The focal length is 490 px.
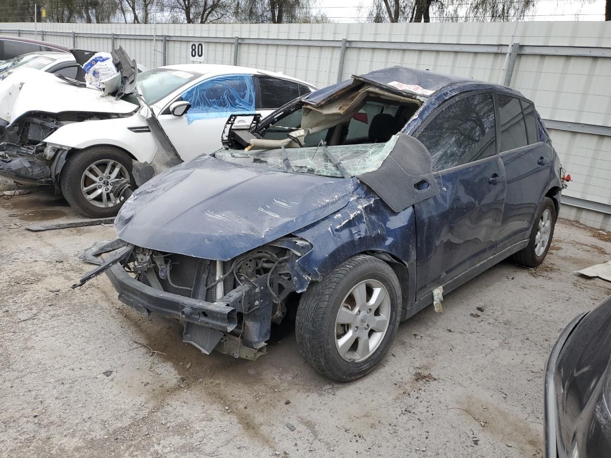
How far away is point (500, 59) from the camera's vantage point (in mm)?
7395

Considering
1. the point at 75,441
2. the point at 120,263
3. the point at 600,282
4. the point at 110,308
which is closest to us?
the point at 75,441

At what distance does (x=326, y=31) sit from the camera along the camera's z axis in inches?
378

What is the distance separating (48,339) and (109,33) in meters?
16.1

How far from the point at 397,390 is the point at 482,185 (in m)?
1.64

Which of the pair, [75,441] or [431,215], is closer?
[75,441]

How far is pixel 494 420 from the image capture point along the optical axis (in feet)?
8.91

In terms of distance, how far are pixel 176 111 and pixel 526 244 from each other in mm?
3842

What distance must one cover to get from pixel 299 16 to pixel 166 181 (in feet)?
70.4

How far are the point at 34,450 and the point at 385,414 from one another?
5.77 feet

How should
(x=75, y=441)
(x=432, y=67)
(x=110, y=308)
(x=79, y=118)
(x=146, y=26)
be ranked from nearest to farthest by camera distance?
(x=75, y=441) < (x=110, y=308) < (x=79, y=118) < (x=432, y=67) < (x=146, y=26)

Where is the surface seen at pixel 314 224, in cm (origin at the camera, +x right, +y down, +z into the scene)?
(5, -2, 269)

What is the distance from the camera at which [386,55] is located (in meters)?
8.69

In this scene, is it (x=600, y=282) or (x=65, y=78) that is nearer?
(x=600, y=282)

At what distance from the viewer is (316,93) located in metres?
4.18

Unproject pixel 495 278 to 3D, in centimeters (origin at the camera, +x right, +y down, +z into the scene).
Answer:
(181, 47, 466)

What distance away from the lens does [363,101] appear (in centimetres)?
401

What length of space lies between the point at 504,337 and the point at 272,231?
6.85 feet

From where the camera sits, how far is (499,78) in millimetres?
7461

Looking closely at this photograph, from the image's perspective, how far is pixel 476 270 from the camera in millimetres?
3850

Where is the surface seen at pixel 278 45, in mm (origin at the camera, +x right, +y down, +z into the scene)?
(-599, -4002, 10680)

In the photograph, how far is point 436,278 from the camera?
338 cm

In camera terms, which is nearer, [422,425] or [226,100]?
[422,425]
